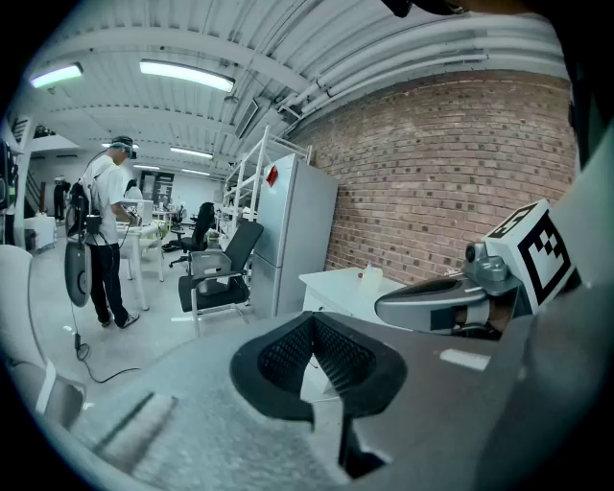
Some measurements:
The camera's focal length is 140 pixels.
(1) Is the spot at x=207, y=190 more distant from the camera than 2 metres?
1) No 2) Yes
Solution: 2
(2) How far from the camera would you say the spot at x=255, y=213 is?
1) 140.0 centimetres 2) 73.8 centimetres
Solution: 1
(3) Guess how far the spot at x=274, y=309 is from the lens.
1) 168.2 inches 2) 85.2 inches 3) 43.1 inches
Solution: 3
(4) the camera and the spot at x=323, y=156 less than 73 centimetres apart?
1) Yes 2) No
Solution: 2
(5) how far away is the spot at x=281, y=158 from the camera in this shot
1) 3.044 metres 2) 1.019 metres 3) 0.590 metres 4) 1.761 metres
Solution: 2
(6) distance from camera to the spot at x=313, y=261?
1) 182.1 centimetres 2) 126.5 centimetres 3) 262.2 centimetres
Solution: 2
